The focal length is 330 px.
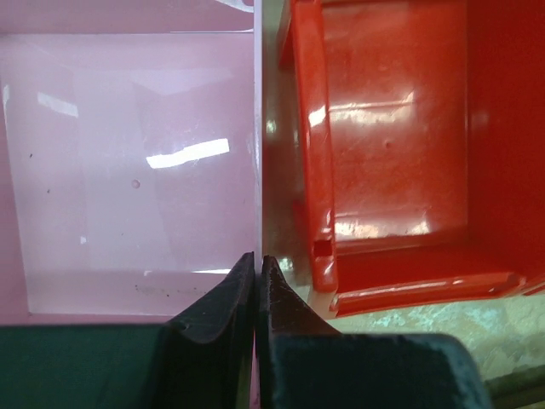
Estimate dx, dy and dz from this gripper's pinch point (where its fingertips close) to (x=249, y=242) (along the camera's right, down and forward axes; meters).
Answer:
(-0.008, -0.005, 0.038)

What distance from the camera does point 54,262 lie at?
0.595ft

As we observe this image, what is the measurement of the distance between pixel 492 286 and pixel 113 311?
21.1 cm

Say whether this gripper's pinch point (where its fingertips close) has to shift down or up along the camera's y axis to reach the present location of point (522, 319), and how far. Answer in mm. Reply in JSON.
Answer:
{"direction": "down", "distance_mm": 52}

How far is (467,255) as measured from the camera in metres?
0.20

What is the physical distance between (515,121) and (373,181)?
7.5 cm

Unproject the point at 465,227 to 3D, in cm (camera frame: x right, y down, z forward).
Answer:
(11.7, 1.3, 20.5)

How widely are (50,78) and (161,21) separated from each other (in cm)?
6.5

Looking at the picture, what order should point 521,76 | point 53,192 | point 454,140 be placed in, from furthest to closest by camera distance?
point 454,140 → point 53,192 → point 521,76

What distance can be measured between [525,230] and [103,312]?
234 mm

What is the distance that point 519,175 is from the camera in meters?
0.17

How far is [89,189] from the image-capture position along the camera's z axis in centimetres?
17.6

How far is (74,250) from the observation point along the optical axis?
0.18m

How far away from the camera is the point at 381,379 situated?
0.098 feet

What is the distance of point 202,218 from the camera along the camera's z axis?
181mm

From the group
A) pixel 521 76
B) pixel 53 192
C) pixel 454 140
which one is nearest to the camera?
pixel 521 76

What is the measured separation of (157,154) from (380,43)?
13.7 centimetres

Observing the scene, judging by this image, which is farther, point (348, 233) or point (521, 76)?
point (348, 233)

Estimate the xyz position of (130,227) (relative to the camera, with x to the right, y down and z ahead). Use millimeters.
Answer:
(-80, 11, 179)

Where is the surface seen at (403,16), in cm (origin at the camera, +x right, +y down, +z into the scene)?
(7.0, -10.6, 18.3)

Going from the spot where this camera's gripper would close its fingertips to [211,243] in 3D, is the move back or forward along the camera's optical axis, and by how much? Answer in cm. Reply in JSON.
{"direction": "forward", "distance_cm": 3.7}

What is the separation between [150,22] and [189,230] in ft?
0.35

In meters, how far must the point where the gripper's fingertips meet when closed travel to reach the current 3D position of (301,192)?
0.06

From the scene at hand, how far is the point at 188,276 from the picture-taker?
0.618ft

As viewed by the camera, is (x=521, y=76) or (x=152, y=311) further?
(x=152, y=311)

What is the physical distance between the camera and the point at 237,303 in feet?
0.28
